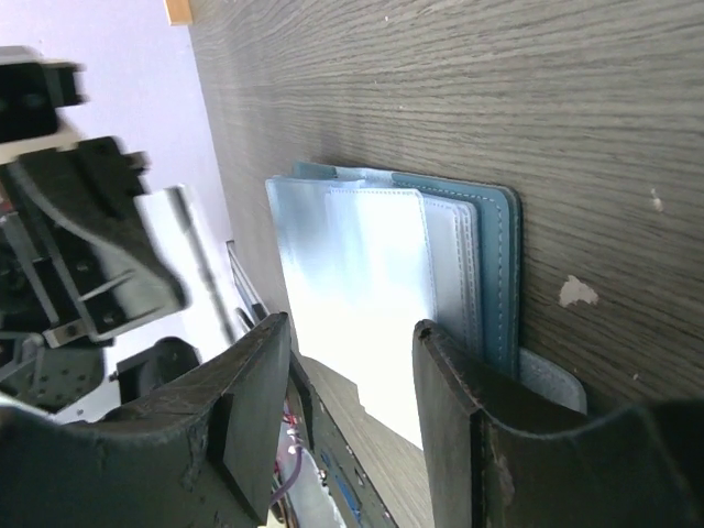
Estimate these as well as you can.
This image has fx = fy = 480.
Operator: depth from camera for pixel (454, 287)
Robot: 0.129 m
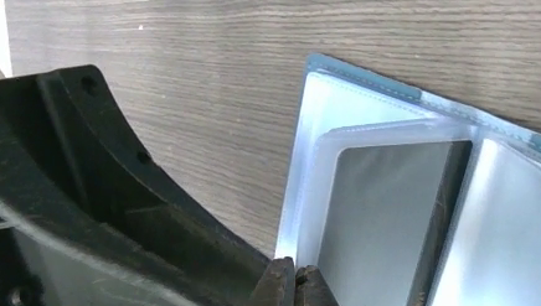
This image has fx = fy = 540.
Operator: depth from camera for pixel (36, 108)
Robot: 0.171 m
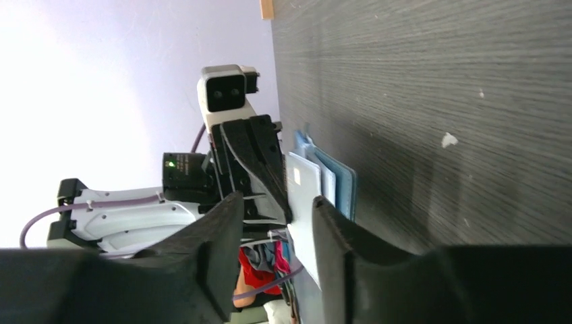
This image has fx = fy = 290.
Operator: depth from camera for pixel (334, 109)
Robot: 0.294 m
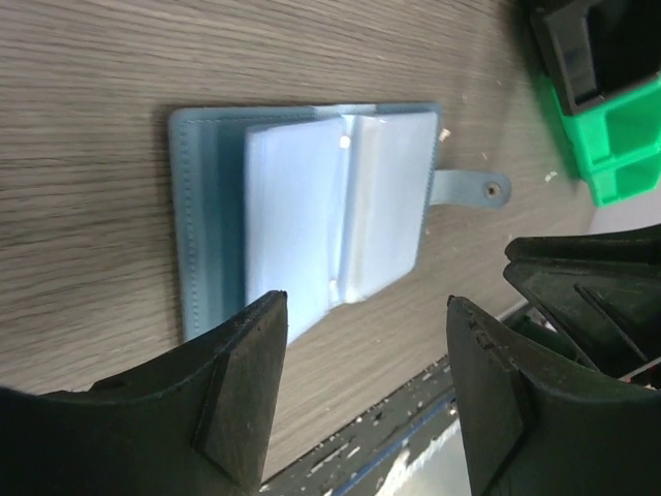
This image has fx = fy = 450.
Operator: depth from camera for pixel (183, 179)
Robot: 0.148 m
